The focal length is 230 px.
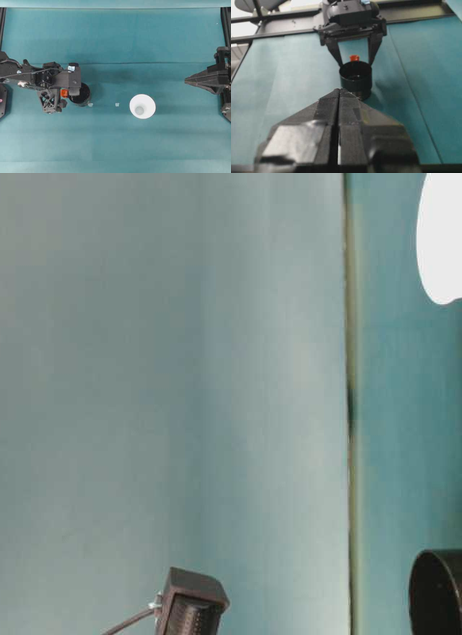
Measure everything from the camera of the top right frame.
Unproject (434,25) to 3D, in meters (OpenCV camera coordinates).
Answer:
(0.283, -0.244, 0.761)

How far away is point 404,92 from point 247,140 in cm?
35.2

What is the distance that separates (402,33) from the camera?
735 mm

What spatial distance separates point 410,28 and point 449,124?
1.404ft

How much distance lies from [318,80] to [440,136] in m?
0.321

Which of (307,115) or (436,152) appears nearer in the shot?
(307,115)

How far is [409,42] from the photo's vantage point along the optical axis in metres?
0.685

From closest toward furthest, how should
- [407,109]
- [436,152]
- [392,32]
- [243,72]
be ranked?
1. [436,152]
2. [407,109]
3. [243,72]
4. [392,32]

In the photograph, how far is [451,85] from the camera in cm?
52.4

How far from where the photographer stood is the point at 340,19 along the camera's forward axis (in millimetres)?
404

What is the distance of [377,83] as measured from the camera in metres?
0.551

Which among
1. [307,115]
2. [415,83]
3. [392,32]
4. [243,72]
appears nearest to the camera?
[307,115]

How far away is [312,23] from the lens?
2.800ft

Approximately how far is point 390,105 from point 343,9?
0.722ft

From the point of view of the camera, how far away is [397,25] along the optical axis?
78.3 cm

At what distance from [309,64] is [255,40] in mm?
288

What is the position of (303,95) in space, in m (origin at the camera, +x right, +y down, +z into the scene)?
(-0.114, -0.004, 0.541)

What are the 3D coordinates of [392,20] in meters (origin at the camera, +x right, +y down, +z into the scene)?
(0.148, -0.277, 0.811)

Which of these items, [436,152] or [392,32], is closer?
[436,152]

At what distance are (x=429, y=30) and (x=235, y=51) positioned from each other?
2.414 feet

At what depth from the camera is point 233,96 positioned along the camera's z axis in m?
0.562

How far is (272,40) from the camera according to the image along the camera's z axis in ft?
2.551

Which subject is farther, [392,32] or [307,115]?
[392,32]
